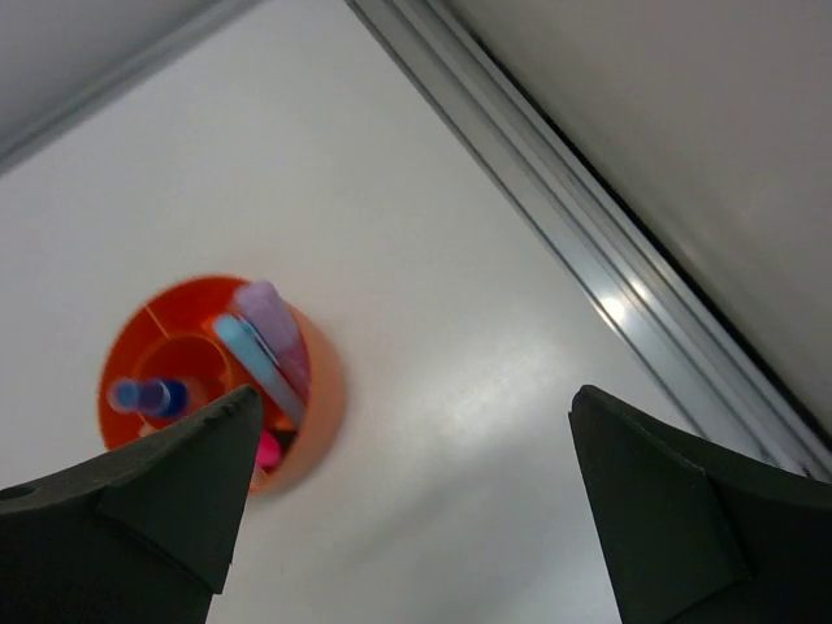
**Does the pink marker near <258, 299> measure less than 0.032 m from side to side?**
Yep.

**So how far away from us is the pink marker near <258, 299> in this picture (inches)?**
Maybe 11.5 in.

